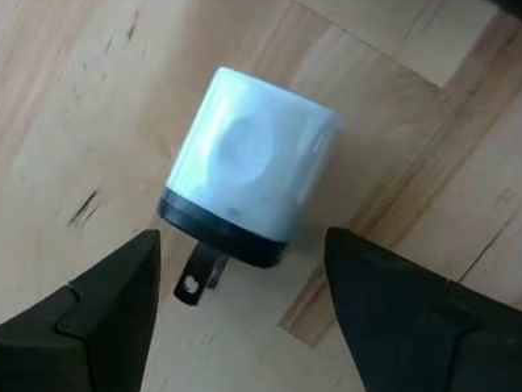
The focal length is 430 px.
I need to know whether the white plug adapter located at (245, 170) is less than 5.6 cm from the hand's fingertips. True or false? true
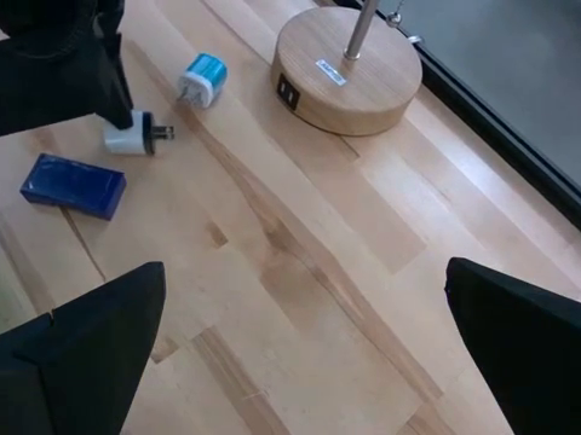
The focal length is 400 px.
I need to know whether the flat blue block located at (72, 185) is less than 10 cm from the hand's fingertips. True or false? false
